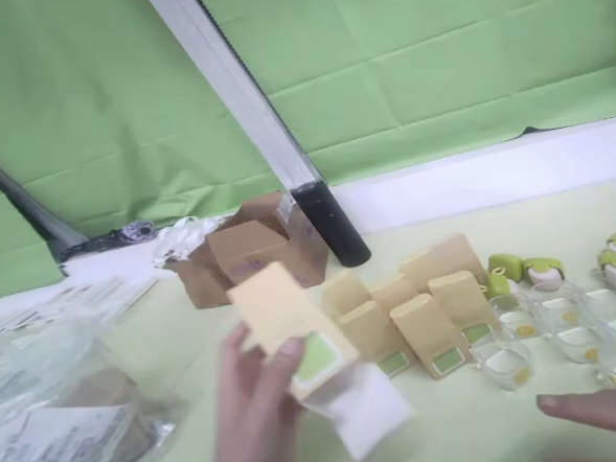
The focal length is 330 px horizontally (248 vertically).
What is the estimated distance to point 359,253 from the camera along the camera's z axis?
66.3 centimetres

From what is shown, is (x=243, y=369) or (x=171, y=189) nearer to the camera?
(x=243, y=369)

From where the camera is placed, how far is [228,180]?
883mm

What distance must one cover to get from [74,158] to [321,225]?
73.9 centimetres

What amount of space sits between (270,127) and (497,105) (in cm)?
48.3

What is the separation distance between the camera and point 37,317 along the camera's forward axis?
1.037 m

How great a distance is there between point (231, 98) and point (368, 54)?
0.303 metres

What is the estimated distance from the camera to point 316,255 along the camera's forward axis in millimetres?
695

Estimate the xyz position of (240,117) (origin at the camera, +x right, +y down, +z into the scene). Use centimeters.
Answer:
(-14.4, -31.7, 68.8)

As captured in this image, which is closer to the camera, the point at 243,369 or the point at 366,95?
the point at 243,369

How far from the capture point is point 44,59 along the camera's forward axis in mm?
732

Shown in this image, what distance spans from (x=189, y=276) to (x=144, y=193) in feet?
1.435

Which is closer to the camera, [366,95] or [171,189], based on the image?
[366,95]

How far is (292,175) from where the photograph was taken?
759 mm

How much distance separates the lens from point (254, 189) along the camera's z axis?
35.02 inches

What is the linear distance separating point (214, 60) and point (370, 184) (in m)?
0.444

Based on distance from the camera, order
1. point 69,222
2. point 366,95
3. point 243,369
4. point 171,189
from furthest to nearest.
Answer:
point 69,222
point 171,189
point 366,95
point 243,369

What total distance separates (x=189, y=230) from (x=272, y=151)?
27.4cm

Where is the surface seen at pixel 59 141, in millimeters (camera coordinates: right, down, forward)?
(-620, -308, 906)

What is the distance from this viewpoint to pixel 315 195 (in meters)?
0.587

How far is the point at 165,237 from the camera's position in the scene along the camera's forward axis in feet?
2.489

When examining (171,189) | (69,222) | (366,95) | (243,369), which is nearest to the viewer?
(243,369)

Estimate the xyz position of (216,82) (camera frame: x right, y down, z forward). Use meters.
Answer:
(-0.186, -0.393, 0.640)
